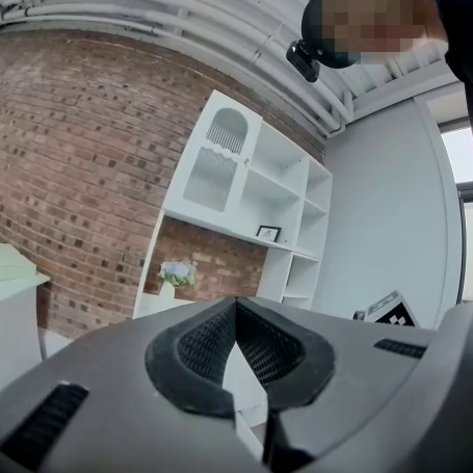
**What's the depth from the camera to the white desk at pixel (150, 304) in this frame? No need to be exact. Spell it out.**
seventy centimetres

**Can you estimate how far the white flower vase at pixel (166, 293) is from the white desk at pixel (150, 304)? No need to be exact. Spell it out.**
seventeen centimetres

